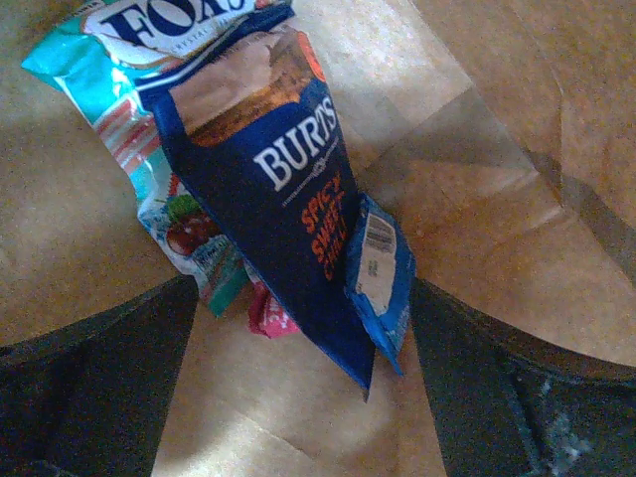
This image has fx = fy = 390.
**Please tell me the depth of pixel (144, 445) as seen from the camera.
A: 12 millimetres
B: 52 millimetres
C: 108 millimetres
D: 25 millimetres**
C

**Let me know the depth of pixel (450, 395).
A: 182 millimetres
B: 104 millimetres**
B

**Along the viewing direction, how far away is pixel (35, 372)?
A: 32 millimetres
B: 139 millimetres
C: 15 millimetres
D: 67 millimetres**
D

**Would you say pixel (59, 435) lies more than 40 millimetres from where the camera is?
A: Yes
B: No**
A

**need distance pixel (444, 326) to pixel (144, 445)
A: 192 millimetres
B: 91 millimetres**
B

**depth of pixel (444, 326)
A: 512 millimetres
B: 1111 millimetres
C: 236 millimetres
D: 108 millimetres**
D

